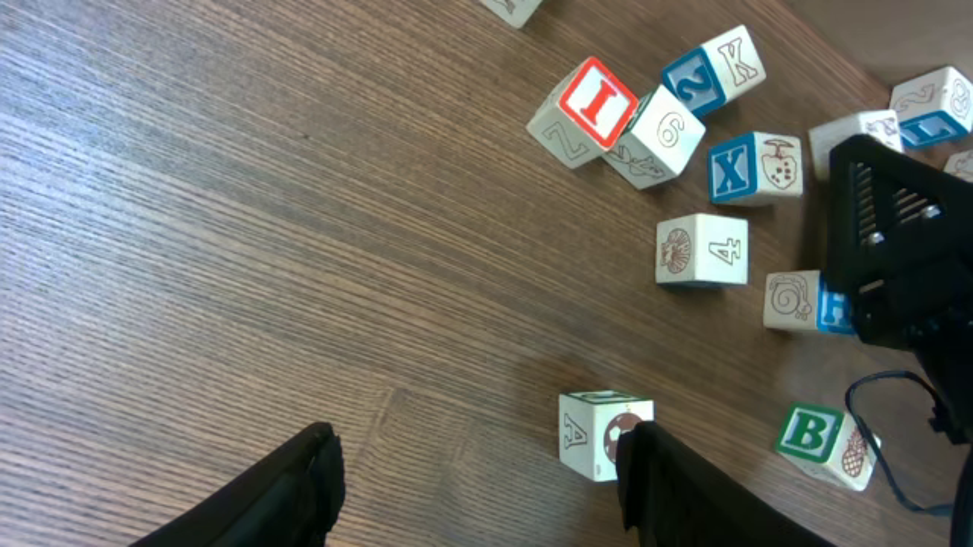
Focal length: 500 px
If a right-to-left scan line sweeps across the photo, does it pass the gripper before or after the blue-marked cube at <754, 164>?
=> After.
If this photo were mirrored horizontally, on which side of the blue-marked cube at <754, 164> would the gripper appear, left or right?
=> Right.
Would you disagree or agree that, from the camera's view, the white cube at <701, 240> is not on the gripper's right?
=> Disagree.
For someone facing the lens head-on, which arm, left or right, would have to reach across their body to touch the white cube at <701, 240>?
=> Right.
